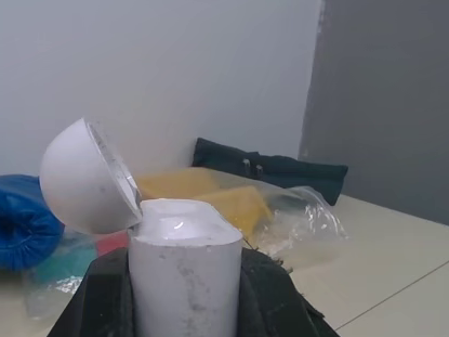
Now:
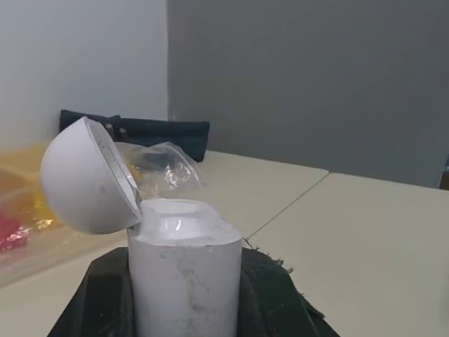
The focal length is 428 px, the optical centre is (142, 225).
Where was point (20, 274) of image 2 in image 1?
hidden
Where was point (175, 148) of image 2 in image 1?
[315, 194]
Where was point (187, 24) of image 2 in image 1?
[336, 64]
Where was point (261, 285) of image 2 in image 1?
on the gripper
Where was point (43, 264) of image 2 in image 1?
hidden
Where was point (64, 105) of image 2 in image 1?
[201, 134]
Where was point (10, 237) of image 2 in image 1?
hidden
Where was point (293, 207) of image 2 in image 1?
[441, 273]
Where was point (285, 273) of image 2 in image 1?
on the gripper
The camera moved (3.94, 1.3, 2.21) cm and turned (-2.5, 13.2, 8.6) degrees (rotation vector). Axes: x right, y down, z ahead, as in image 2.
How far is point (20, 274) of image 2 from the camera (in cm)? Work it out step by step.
In image 1: hidden, so can't triangulate
Depth ≈ 42.7 cm
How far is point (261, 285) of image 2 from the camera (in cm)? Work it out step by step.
In image 1: it moves with the camera, so can't triangulate
Depth ≈ 7.3 cm
